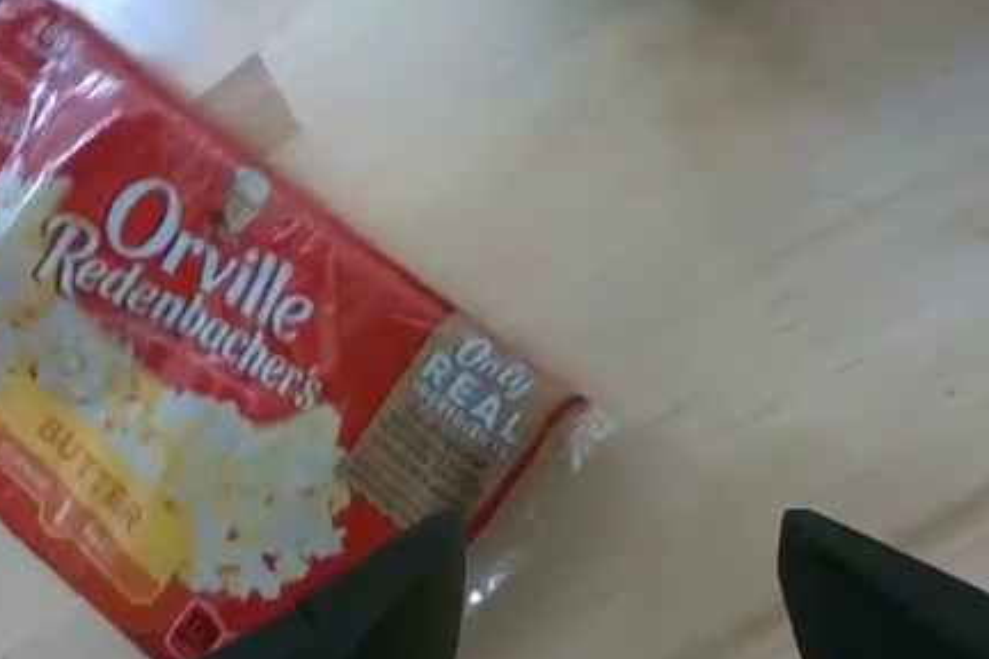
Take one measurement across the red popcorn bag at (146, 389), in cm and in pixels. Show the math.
Real size ≈ 10.1 cm
Endpoints: (28, 544), (301, 188)
Size in pixels = √((301 − 28)² + (544 − 188)²) = 449 px
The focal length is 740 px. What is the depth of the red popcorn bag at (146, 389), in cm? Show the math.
Depth = focal length × real size ÷ size in pixels = 740 × 10.1 ÷ 449 = 16.6 cm
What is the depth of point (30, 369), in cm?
16.2
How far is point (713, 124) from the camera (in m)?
0.150
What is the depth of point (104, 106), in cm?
15.8
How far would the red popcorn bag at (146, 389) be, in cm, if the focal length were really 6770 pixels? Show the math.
Depth = focal length × real size ÷ size in pixels = 6770 × 10.1 ÷ 449 = 152.3 cm
